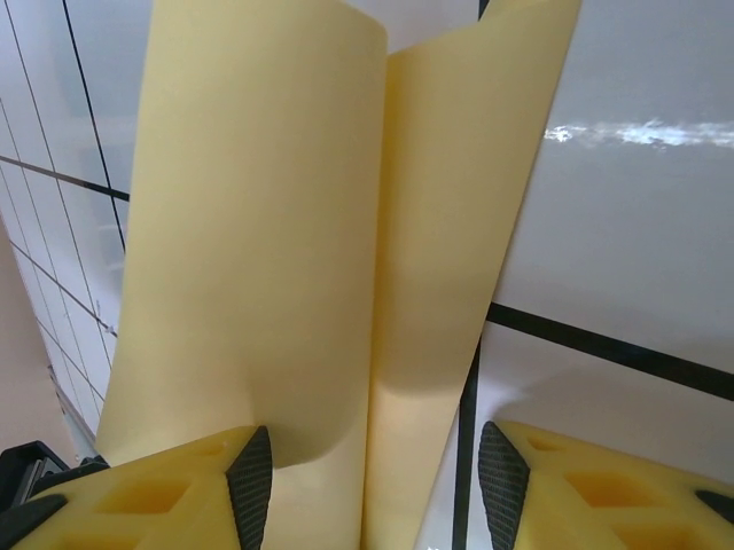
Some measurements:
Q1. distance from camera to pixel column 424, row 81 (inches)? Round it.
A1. 3

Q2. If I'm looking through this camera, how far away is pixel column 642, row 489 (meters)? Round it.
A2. 0.06

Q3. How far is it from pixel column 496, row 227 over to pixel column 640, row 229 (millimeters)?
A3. 22

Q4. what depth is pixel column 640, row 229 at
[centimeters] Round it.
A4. 6

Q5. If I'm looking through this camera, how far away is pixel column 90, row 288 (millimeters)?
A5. 307

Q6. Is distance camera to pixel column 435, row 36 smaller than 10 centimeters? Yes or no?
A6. yes

